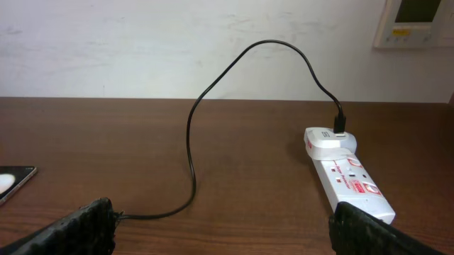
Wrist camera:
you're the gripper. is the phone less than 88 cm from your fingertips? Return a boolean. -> true
